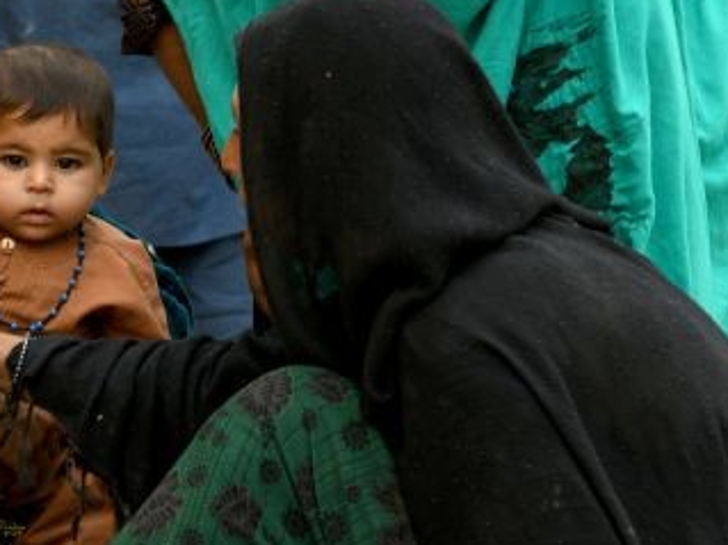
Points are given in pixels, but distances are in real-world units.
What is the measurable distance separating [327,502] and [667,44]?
3.93 feet

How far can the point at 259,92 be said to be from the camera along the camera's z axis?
143 inches

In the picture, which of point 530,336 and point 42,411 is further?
point 42,411

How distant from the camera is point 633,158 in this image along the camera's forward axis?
14.5 ft

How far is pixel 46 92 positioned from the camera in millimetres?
4387

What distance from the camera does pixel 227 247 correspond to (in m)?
6.38

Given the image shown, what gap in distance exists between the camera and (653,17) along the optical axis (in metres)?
4.53

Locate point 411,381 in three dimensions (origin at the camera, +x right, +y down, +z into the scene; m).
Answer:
(0.05, 0.11, 3.47)

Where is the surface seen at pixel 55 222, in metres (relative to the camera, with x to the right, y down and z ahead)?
(-0.40, -0.06, 4.36)

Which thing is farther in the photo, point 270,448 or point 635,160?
point 635,160

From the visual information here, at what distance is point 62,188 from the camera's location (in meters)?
4.35

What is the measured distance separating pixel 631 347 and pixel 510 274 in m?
0.14

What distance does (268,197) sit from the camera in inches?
143

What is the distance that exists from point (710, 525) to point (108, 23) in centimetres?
306

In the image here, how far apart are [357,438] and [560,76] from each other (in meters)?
1.09

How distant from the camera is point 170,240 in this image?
20.5ft

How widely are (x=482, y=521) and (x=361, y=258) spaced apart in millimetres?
303

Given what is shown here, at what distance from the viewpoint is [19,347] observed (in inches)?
158

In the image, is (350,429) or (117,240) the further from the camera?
(117,240)

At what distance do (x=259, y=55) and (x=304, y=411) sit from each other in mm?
395

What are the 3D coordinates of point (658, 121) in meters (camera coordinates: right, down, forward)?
(0.39, -0.20, 4.47)
